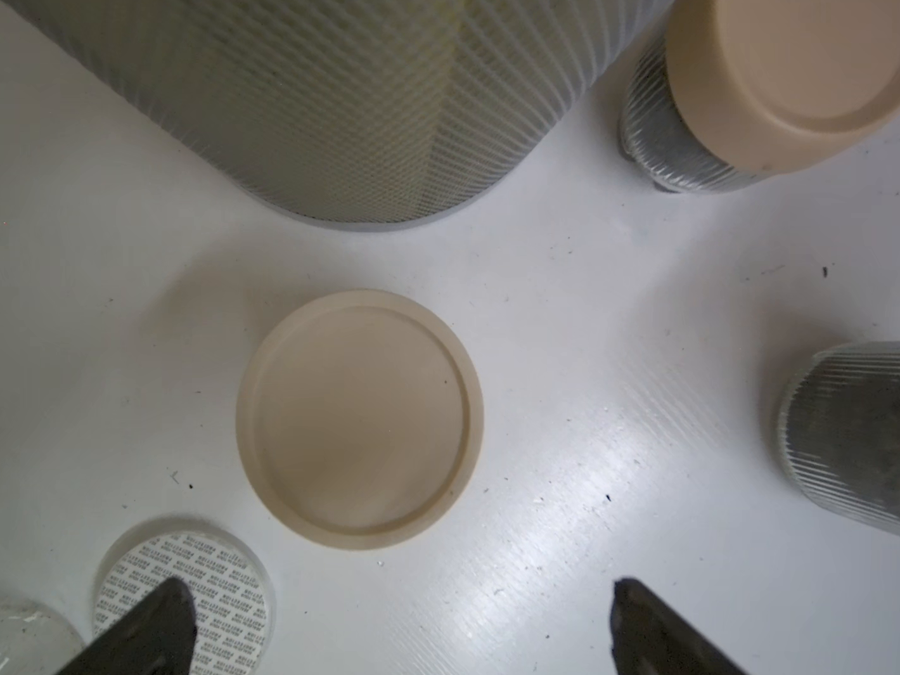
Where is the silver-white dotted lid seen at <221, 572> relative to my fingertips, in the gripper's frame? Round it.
left by 9 centimetres; down by 10 centimetres; forward by 8 centimetres

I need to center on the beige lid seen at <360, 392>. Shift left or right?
left

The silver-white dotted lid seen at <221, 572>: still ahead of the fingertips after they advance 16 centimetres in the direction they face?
no

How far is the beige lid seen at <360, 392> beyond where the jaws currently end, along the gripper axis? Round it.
5 centimetres

